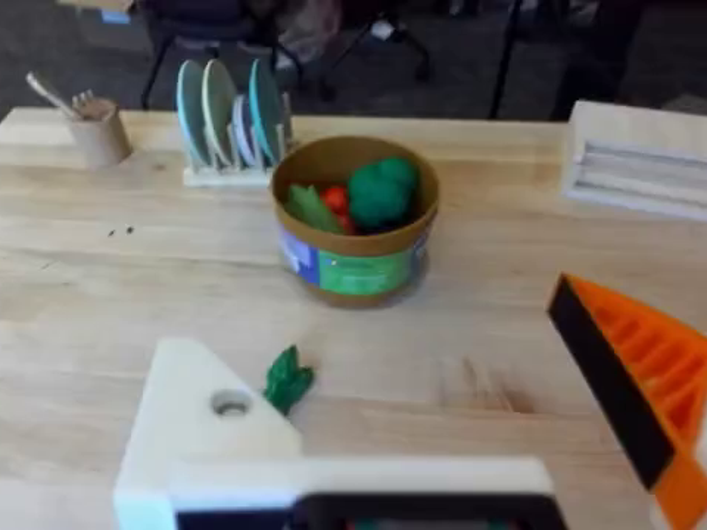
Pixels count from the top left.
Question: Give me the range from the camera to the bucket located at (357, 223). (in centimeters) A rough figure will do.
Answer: 46 centimeters

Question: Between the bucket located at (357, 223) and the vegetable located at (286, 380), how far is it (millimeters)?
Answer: 149 millimeters

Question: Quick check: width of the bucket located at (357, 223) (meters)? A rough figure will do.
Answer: 0.12 meters

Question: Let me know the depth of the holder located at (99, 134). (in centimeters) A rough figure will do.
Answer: 61 centimeters

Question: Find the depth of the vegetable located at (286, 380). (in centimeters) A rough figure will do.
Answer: 40 centimeters

